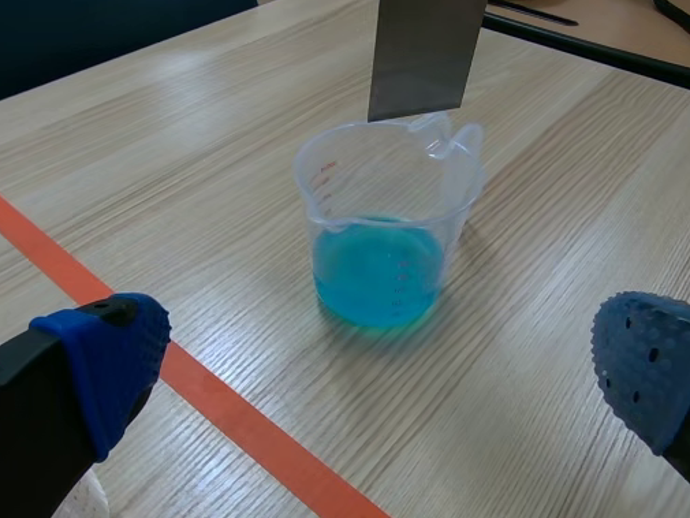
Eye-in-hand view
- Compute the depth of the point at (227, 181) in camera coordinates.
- ~41.4 cm
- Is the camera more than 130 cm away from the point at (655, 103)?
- No
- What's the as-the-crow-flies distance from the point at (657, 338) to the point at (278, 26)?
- ~63.0 cm
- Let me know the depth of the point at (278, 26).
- ~63.9 cm
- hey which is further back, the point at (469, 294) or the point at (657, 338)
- The point at (469, 294)
